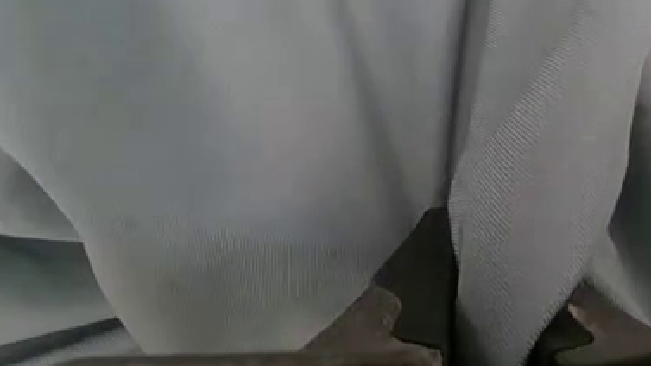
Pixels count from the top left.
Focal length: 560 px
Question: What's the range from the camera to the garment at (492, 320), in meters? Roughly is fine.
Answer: Roughly 0.08 m.

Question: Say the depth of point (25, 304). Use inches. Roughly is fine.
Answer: Point (25, 304) sits about 6 in away.

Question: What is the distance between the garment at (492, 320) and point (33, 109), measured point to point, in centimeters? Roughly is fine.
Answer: Roughly 10 cm.

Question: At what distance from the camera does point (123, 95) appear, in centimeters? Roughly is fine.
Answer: 12 cm from the camera.

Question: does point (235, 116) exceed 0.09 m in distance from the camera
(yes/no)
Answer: Yes

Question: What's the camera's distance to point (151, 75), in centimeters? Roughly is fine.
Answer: The depth is 12 cm.

